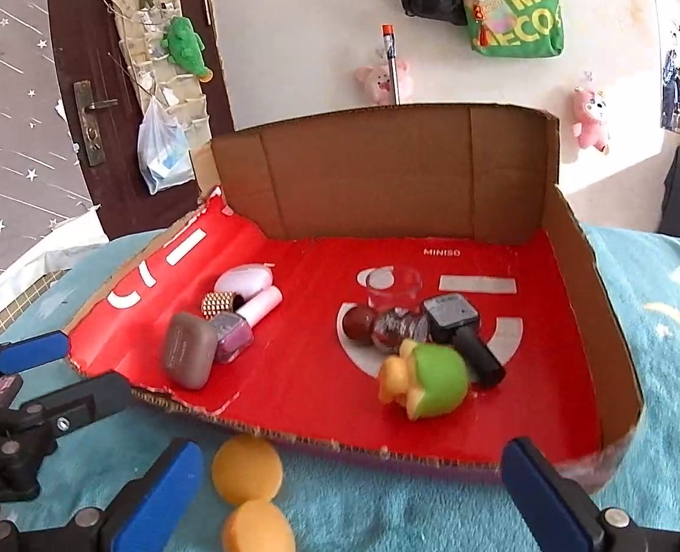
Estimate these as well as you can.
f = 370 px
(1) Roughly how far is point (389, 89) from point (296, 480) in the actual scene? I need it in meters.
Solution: It comes to 1.249 m.
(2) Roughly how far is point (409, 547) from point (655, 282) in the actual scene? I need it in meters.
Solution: It comes to 0.332 m.
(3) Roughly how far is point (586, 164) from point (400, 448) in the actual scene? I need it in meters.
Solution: It comes to 1.398 m.
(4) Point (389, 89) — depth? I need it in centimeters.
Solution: About 114.0 cm.
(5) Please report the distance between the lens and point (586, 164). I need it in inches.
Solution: Estimated at 43.6 in.
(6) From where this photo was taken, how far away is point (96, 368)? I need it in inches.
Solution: Point (96, 368) sits about 9.3 in away.
